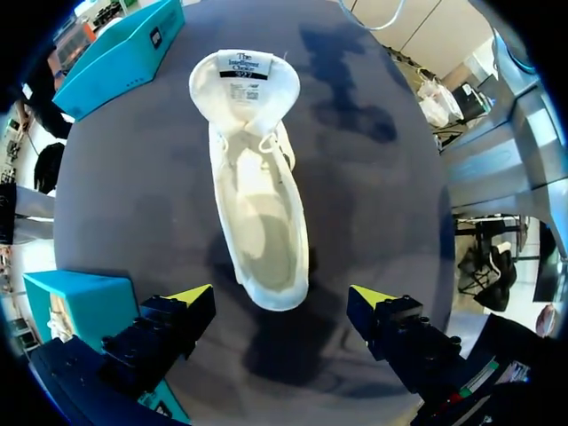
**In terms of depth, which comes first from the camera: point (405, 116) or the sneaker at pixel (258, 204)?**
sneaker at pixel (258, 204)

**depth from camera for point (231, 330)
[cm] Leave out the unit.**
22.9

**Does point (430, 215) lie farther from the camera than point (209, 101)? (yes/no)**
Yes.

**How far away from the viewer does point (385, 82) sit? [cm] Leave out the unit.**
31.4

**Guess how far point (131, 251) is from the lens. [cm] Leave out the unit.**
22.3

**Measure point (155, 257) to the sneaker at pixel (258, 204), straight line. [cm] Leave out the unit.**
17.5

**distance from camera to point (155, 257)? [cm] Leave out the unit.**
22.8

